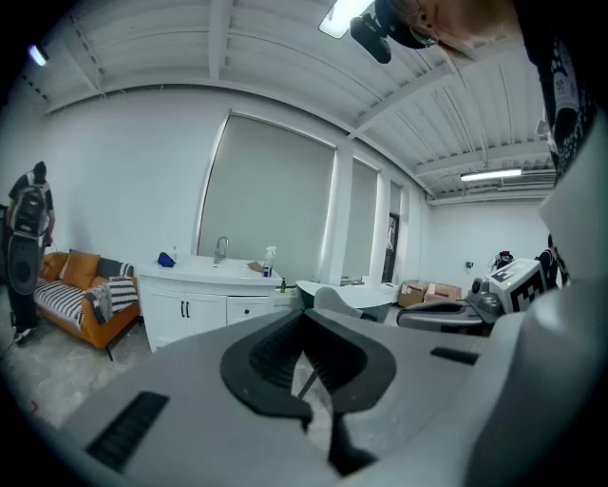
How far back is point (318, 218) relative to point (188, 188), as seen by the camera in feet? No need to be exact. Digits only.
3

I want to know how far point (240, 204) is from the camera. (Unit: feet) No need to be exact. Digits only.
5

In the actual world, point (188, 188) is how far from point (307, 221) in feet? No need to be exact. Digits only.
5

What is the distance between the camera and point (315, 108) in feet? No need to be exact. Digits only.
5

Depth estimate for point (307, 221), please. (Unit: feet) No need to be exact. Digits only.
6

